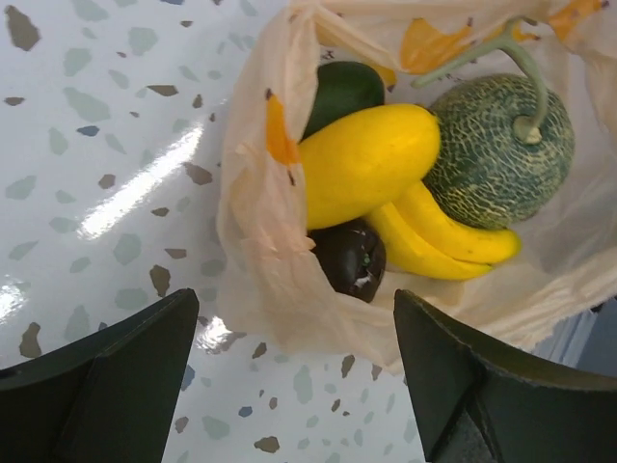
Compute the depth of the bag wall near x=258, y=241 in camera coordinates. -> 16.5 cm.
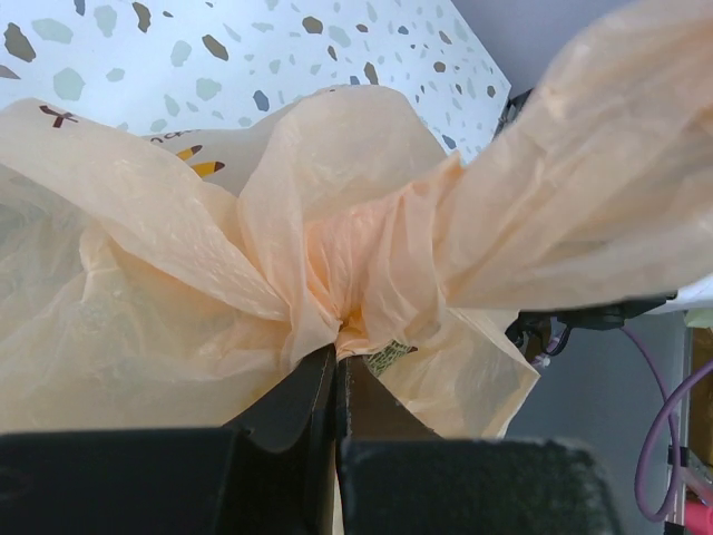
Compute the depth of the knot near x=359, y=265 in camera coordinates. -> 12.8 cm.
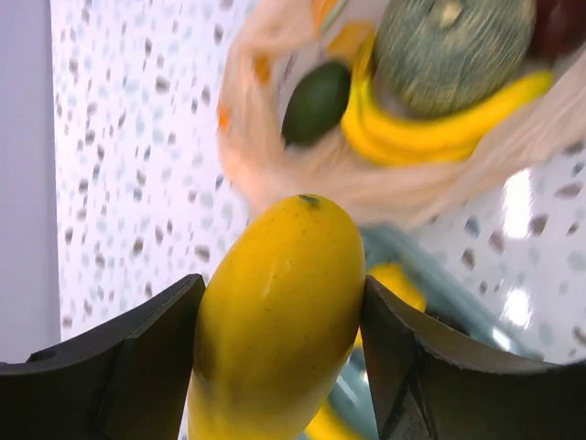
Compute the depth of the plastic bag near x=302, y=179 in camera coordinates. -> 33.4 cm.
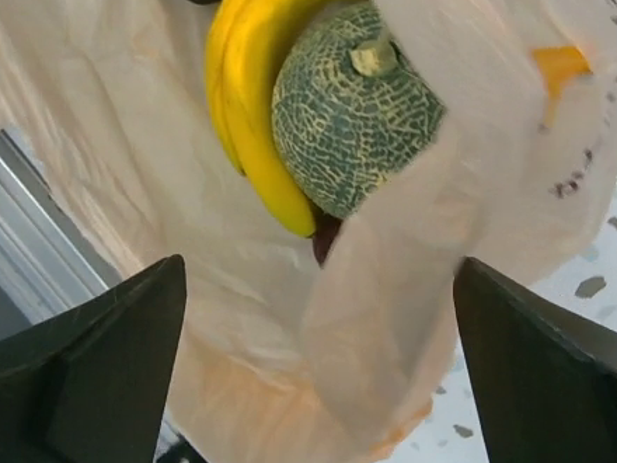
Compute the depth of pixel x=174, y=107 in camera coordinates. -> 33.3 cm.
